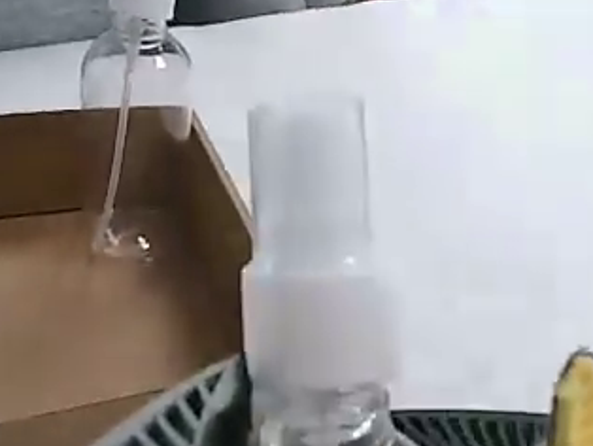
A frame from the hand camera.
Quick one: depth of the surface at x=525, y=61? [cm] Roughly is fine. Its depth is about 58 centimetres.
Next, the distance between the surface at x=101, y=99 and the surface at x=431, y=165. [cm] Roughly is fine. 20 centimetres
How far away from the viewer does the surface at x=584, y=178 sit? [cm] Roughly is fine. Maybe 47 centimetres.
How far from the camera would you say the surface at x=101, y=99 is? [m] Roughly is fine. Looks like 0.35 metres.
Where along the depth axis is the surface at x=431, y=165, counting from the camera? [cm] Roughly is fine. 47 centimetres or so.
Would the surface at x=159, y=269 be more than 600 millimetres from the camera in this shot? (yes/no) No.
